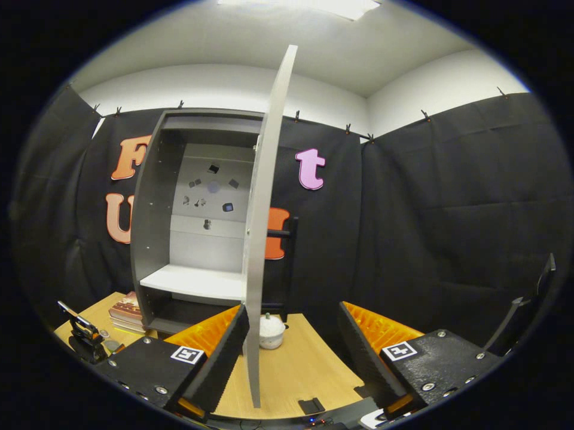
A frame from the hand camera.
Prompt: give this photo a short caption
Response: robot gripper facing an open grey cabinet

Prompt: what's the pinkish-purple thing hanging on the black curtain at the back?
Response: it's a cut-out of the letter t.

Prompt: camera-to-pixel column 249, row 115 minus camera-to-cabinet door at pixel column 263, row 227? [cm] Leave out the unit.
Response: 37.0

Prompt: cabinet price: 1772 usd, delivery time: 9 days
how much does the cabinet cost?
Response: 1772 usd

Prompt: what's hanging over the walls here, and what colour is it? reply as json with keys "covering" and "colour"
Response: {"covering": "curtain", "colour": "black"}

